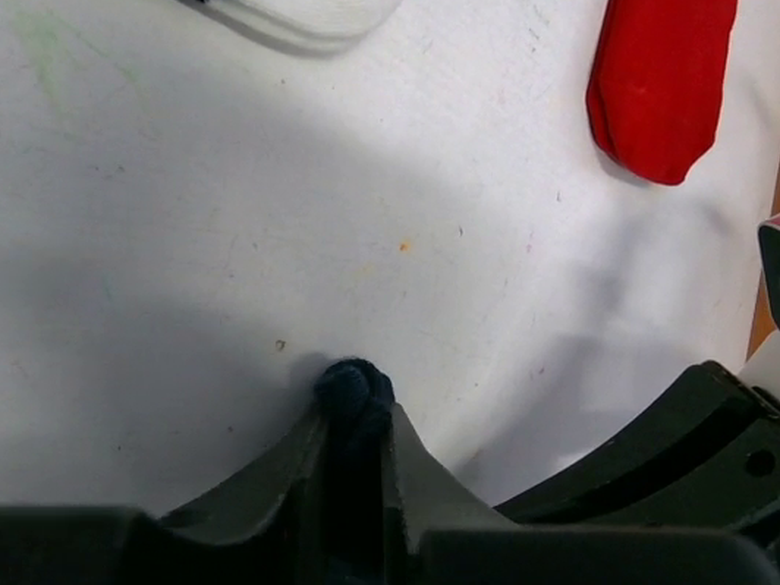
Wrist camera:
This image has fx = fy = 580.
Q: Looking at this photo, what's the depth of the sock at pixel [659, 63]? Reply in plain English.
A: Somewhere near 19.2 cm.
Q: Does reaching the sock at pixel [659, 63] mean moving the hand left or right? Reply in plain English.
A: For the sock at pixel [659, 63], it's right.
